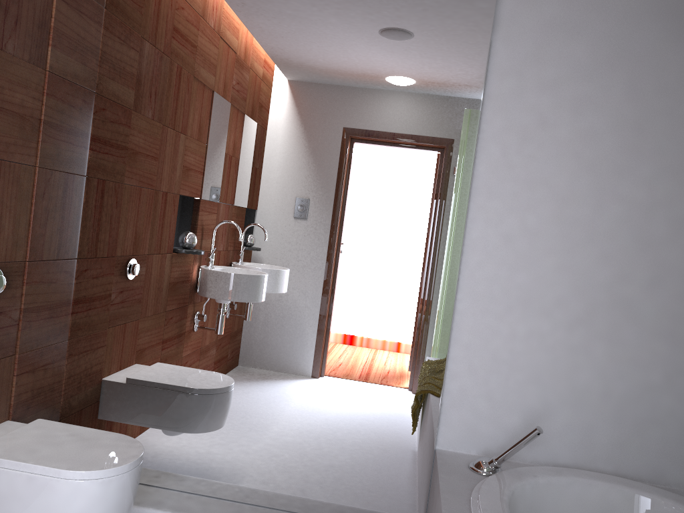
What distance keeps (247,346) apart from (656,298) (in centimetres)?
146

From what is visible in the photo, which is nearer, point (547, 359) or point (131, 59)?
point (547, 359)

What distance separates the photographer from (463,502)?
1724mm

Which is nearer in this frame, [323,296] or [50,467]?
[50,467]

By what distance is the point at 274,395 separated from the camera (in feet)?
7.20

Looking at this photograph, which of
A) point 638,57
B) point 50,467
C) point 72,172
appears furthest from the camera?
point 72,172

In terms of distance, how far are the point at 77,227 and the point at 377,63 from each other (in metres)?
1.28

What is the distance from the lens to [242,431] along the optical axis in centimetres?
221

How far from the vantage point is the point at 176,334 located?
2.24 m

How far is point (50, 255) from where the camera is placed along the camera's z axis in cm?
210

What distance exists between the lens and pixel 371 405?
2.15 meters

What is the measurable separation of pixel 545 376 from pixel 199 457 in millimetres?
1309

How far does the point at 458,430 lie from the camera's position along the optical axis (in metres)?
2.14

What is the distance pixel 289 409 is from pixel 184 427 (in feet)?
1.36

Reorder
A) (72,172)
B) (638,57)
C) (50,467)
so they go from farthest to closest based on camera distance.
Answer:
(72,172)
(638,57)
(50,467)

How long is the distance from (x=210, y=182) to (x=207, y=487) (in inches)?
45.2

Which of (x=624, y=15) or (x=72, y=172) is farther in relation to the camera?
(x=72, y=172)

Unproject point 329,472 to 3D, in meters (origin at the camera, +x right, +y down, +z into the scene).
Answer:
(-0.05, 0.79, 2.18)

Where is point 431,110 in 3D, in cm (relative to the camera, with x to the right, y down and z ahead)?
(32, -52, 210)

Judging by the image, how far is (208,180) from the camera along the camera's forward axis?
2204mm

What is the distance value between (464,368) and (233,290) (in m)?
0.89

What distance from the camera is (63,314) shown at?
87.7 inches

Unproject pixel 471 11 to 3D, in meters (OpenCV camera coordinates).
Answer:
(0.45, -0.86, 2.07)
